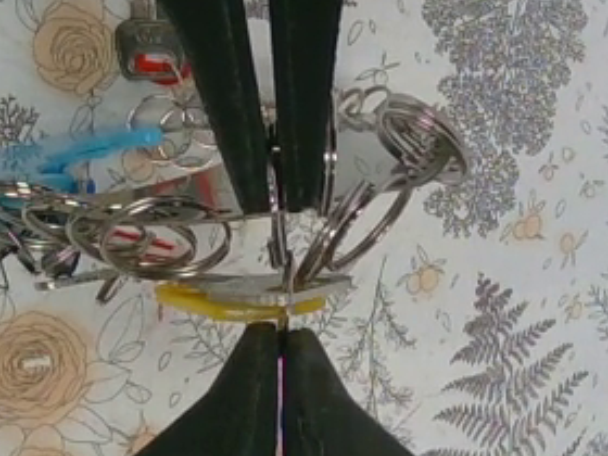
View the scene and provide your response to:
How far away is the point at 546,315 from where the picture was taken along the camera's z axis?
1.284 feet

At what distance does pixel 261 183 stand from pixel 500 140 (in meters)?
0.251

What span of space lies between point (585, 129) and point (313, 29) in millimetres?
307

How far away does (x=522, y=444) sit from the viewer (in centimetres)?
39.6

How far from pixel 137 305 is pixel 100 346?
0.019 m

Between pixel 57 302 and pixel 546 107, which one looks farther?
pixel 546 107

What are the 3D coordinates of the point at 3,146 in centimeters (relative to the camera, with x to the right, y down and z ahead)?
(-9.4, -2.5, 26.4)

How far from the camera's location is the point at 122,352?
293mm

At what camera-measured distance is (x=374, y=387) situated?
0.349 m

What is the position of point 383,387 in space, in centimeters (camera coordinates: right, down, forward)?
(3.3, 6.6, 35.1)

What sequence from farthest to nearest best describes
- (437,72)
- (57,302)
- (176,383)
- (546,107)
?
(546,107) → (437,72) → (176,383) → (57,302)

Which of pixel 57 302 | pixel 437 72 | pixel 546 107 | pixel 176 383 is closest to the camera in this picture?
pixel 57 302

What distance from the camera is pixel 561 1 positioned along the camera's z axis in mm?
369

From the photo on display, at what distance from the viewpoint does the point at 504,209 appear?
370mm

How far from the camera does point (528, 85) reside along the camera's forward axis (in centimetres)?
36.6

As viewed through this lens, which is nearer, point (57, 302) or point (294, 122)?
point (294, 122)

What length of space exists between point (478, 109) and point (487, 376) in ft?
0.387

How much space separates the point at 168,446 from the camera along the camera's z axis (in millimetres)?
90

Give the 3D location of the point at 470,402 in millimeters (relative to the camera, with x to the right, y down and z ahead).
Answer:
(73, 77, 376)

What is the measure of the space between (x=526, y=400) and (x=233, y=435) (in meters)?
0.326

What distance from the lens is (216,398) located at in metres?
0.104
